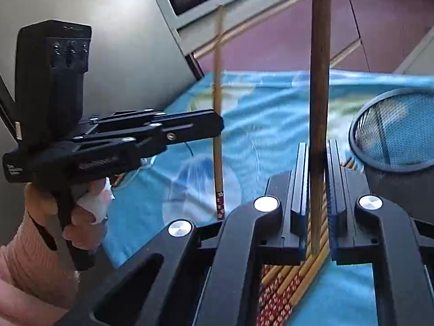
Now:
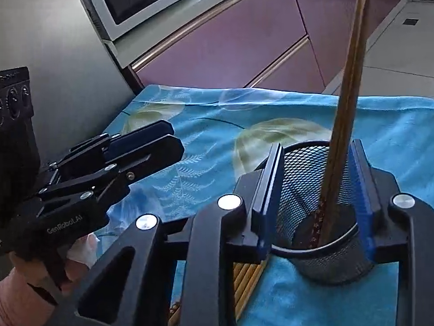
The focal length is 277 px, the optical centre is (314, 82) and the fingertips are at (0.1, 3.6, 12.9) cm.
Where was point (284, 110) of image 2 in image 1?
[359, 88]
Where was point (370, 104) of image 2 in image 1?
out of view
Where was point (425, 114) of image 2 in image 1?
out of view
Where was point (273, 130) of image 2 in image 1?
[349, 104]
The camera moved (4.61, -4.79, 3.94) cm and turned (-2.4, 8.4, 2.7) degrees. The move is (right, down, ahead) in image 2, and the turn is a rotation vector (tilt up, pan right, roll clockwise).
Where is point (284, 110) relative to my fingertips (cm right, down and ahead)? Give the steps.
Match in image 1: (359, 88)
Lens distortion: small
With the camera's turn undone = (359, 88) rotated by (2.4, -8.4, -2.7) degrees = (318, 75)
Disparity in y = 75 − 110 = -35 px
Pixels from centre = 75 − 82 = -7 px
Depth = (focal length × move down − pixels from centre × move ahead) ÷ disparity = (277 × (-4.79) − (-7) × 3.94) ÷ (-35) = (-1326.83 − (-27.58)) ÷ (-35) = -1299.25 ÷ (-35) = 37.1 cm
Right of the camera = (x − centre x) × depth ÷ focal length = (284 − 314) × 37.1 ÷ 277 = -4.0 cm
Down from the camera = (y − centre y) × depth ÷ focal length = (110 − 82) × 37.1 ÷ 277 = 3.8 cm
Offset = (right, down, depth) − fingertips = (-4.0, 3.8, 37.1) − (0.1, 3.6, 12.9) = (-4.1, 0.2, 24.2) cm
Between the fingers? no
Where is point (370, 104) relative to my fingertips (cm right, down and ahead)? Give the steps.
Match in image 1: out of view, so can't triangulate
Depth ≈ 33.6 cm
Right of the camera = (x − centre x) × depth ÷ focal length = (370 − 314) × 33.6 ÷ 277 = 6.8 cm
Down from the camera = (y − centre y) × depth ÷ focal length = (104 − 82) × 33.6 ÷ 277 = 2.7 cm
Offset = (right, down, depth) − fingertips = (6.8, 2.7, 33.6) − (0.1, 3.6, 12.9) = (6.7, -0.9, 20.7) cm
Between the fingers? no
